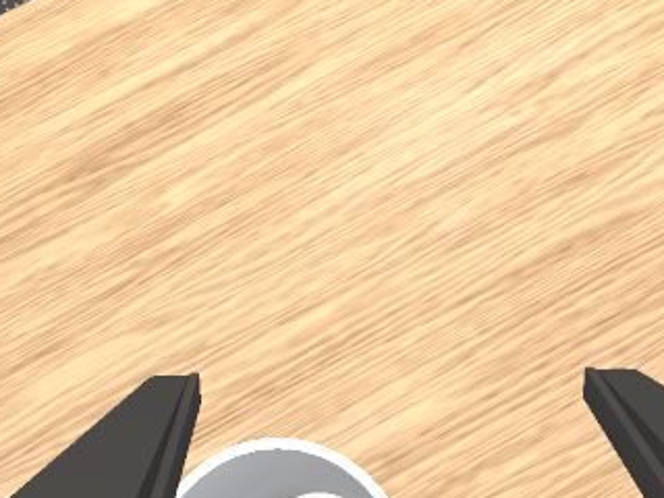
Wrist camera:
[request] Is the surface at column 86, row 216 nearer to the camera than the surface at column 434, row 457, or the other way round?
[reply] the surface at column 434, row 457
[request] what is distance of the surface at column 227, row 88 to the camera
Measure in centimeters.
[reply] 37.9 cm
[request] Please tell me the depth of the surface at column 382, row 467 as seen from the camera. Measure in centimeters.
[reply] 31.9 cm
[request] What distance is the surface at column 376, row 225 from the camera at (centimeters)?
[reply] 34.9 cm
